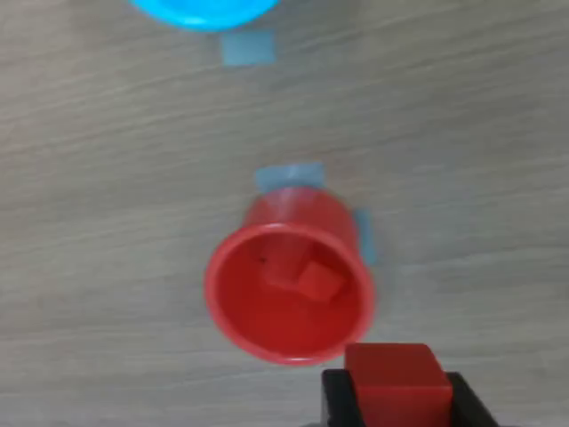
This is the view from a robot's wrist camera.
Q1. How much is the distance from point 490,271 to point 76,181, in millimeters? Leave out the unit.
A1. 281

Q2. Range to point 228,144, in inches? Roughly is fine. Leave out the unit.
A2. 13

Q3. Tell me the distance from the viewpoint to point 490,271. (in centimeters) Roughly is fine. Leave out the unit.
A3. 36

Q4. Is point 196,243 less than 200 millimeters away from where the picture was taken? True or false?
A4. false

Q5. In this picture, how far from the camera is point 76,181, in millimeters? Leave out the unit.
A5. 369

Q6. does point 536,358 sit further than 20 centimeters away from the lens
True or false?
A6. true

